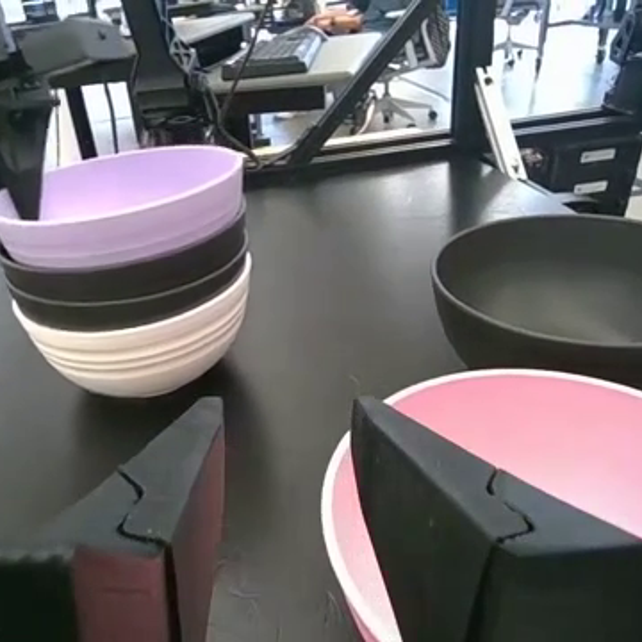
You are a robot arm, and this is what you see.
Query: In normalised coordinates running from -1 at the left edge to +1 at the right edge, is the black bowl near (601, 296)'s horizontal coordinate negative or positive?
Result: positive
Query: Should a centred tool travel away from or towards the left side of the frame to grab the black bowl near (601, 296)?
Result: away from
